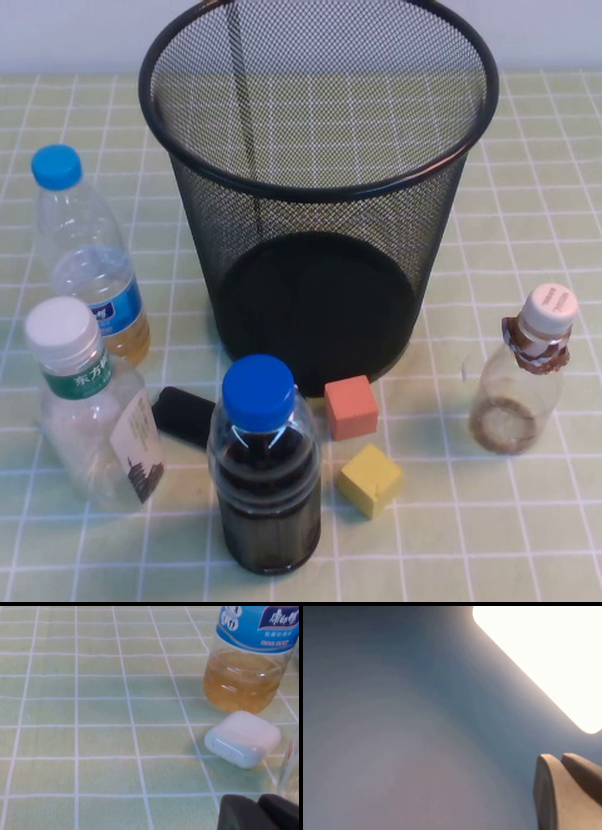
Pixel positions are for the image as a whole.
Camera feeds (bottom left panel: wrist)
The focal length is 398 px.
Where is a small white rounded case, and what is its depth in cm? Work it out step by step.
Location: (243, 738)
Edge pixels: (218, 724), (268, 753)
Apparent span = √((268 − 218)² + (753 − 724)²) = 58 px
True span ≈ 4.2 cm
Depth = focal length × true span / apparent span = 398 × 4.2 / 58 = 28.8 cm
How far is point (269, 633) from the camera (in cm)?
29.8
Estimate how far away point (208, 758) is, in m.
0.311
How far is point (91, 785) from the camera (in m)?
0.288
